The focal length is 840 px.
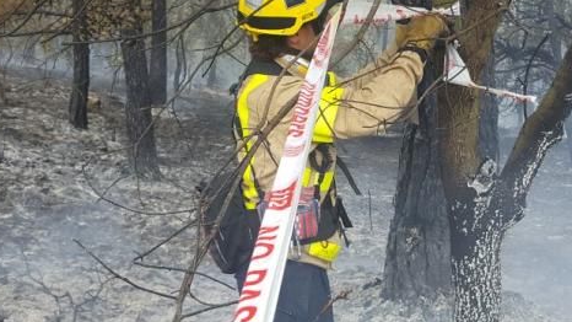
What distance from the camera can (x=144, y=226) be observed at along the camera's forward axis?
818 centimetres

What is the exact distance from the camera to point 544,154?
12.0 ft

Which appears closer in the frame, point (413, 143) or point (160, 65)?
point (413, 143)

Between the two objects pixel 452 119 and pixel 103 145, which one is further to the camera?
pixel 103 145

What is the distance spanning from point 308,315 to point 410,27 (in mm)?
1173

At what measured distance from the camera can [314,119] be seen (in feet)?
7.55

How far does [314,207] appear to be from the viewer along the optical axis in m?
3.19

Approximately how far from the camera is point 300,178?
2130 mm

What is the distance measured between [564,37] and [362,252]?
34.8 ft

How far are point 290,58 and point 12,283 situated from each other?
12.9 feet

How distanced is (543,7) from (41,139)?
9.54m

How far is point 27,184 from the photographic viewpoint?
28.6 ft

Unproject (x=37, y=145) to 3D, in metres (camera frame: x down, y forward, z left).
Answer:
(-0.19, 10.42, 3.07)

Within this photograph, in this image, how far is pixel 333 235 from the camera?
10.9 feet

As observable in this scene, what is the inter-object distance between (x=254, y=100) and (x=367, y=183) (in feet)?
29.1

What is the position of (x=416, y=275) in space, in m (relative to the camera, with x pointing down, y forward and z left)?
(0.80, 5.94, -0.91)

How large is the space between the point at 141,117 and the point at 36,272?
153 inches

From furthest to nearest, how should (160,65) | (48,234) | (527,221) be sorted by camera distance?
(160,65) > (527,221) > (48,234)

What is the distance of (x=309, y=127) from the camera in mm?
2262

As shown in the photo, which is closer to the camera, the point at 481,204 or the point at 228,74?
the point at 481,204

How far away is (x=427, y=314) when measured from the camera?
5.87 meters

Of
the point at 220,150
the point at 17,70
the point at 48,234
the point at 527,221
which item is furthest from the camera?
the point at 17,70

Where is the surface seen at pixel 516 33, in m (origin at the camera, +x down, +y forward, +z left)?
(-2.48, 16.35, -4.48)
